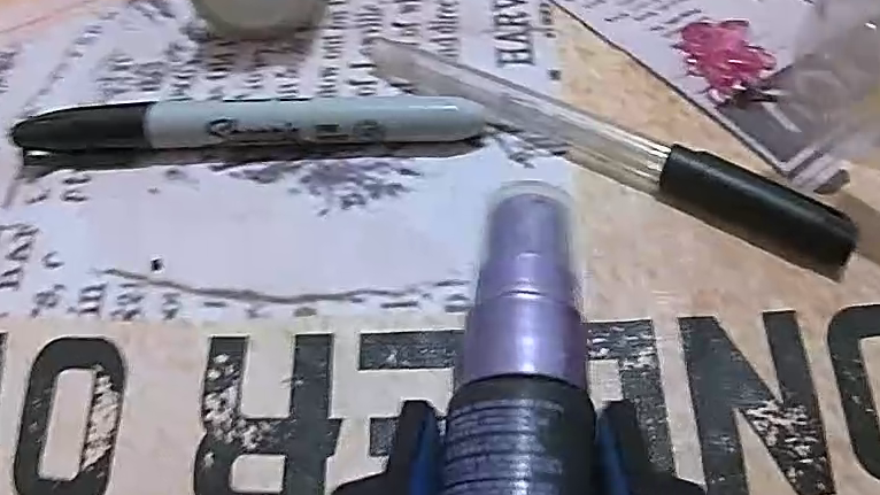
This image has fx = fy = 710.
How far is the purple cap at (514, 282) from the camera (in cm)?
12.8
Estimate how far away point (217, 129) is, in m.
0.157
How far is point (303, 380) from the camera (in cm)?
13.2
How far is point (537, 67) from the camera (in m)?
0.182
